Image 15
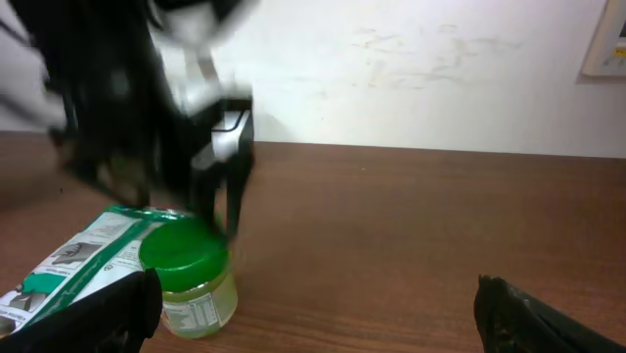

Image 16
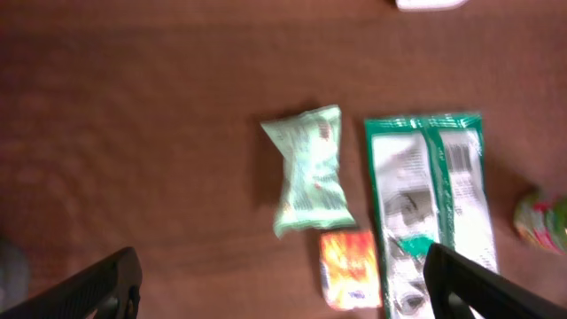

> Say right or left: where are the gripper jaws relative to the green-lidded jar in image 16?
left
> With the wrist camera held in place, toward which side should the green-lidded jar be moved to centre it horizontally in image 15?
right
